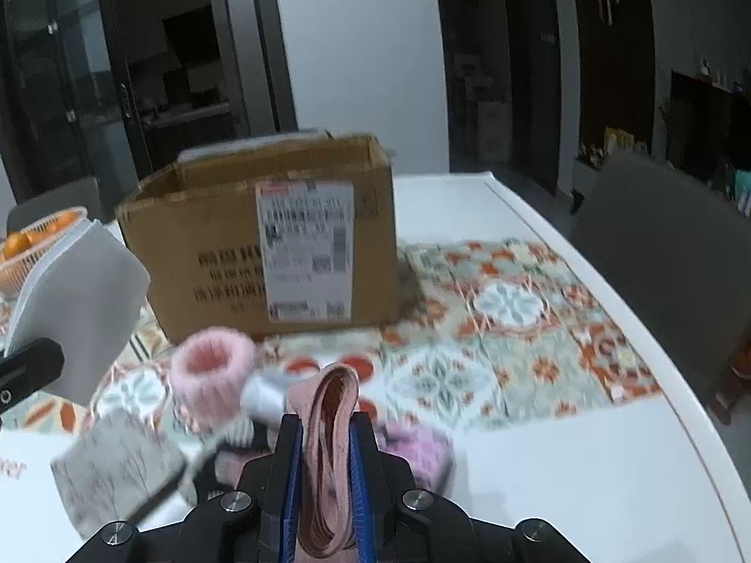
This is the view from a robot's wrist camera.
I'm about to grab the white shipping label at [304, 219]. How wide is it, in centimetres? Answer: 7.3cm
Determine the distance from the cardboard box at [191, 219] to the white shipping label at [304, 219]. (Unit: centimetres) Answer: 9.1cm
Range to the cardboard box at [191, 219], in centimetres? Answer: 29.3cm
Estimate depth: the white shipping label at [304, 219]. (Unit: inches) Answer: 11.5in
